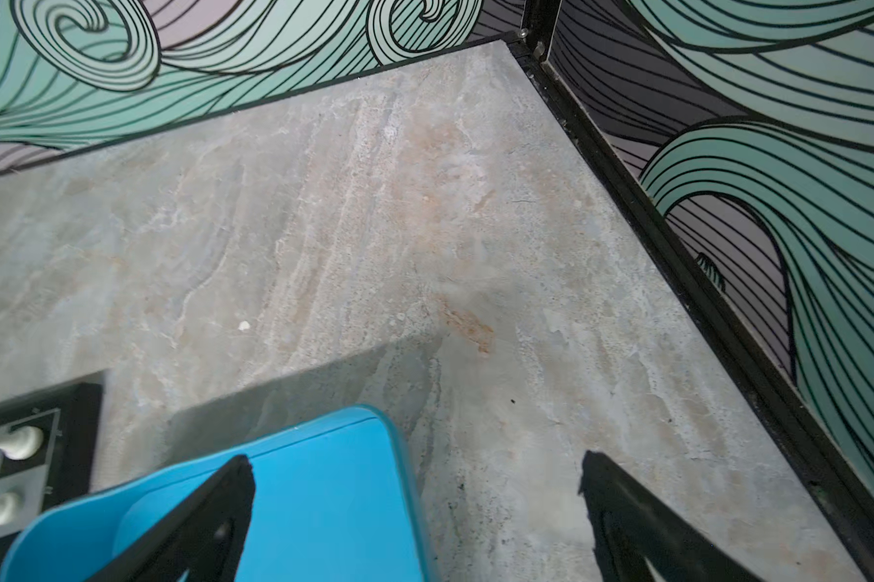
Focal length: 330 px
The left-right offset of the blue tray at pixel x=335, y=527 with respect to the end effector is 4.5 centimetres to the left.
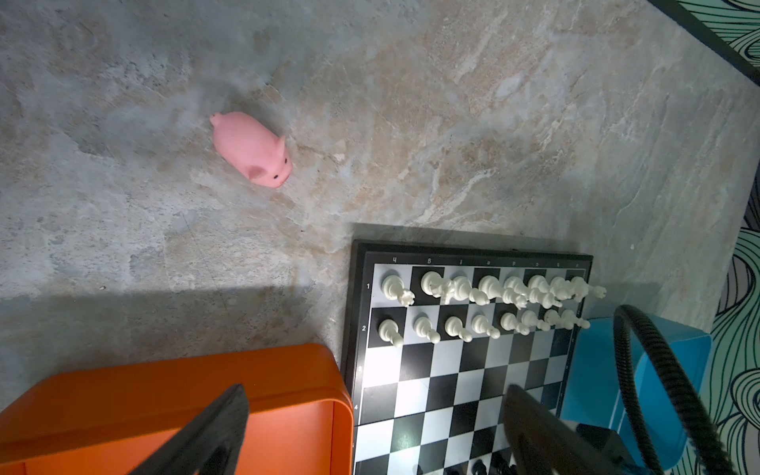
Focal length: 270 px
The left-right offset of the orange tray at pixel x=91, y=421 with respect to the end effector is 13.6 centimetres to the left.
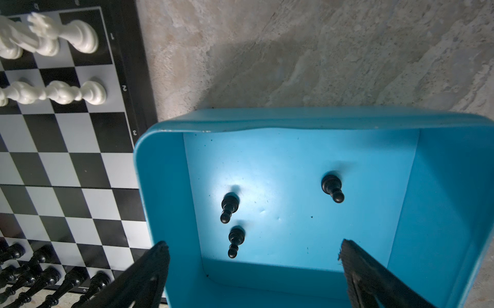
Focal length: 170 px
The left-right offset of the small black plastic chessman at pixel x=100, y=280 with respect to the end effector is 16.8 centimetres to the left.
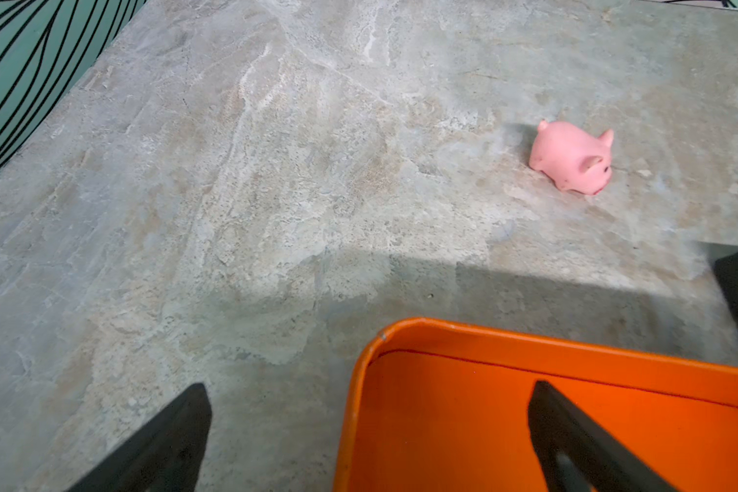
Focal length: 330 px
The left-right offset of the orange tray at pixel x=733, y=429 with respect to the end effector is 15.3 centimetres to the right.
